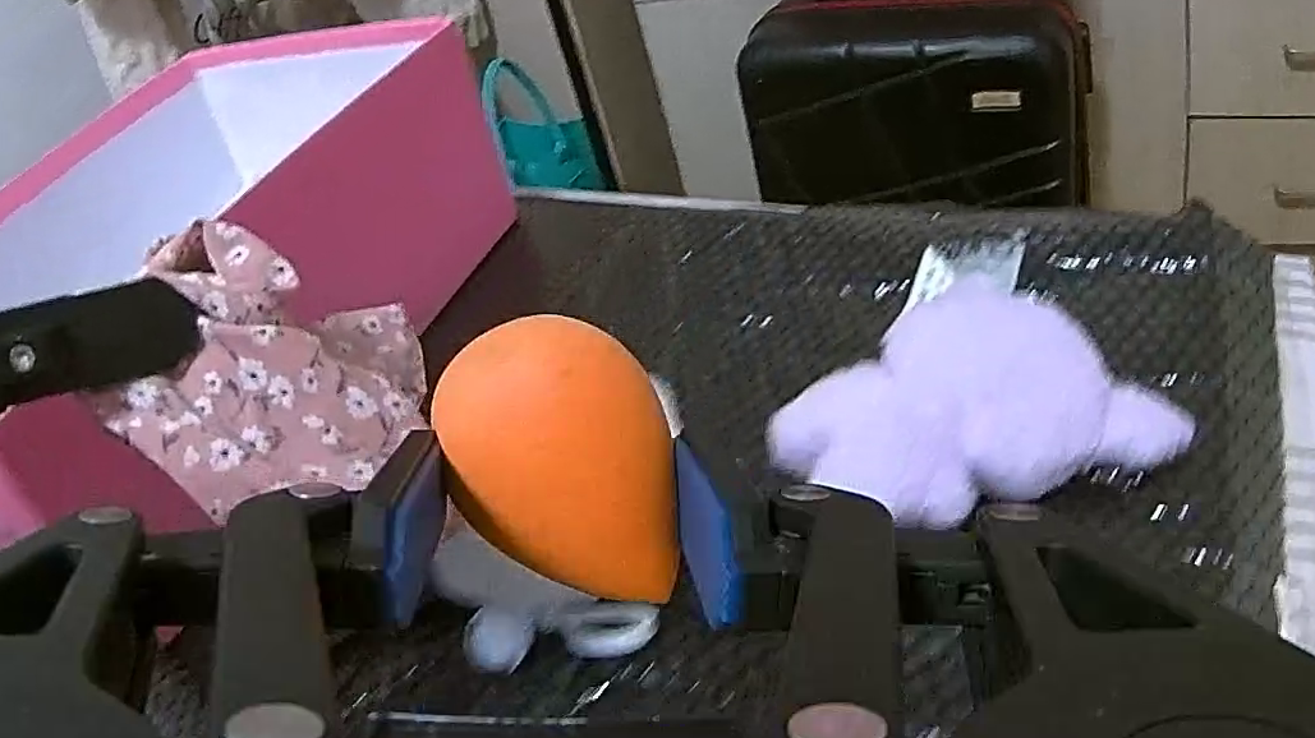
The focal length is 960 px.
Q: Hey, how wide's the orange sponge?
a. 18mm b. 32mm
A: b
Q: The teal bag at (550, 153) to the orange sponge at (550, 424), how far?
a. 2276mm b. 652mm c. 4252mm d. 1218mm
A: d
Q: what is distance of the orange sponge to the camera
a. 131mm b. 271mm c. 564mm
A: a
